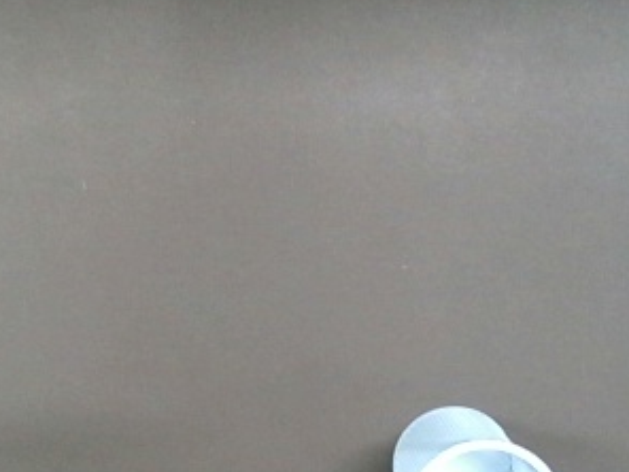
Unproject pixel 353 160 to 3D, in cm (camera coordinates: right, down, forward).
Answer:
(2.4, -4.8, 55.2)

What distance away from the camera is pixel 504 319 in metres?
0.563

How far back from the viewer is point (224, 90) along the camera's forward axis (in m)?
0.545

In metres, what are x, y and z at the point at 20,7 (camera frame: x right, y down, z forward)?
(-0.193, -0.150, 0.535)

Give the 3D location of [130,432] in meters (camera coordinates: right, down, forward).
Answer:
(-0.128, 0.137, 0.553)

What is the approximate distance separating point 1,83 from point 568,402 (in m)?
0.436

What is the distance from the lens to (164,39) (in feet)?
1.776

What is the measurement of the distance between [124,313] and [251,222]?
10.7 centimetres

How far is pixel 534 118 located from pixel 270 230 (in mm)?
185

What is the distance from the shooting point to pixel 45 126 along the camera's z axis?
54.0 centimetres

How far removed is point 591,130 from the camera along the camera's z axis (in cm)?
55.9

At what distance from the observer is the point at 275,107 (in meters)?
0.547

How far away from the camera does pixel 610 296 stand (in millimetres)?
565

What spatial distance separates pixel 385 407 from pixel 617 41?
0.279 m

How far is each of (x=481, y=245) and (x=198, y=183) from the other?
0.191 metres

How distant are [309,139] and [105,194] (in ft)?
0.460

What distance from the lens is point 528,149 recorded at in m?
0.558

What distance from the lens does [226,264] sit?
1.806 ft
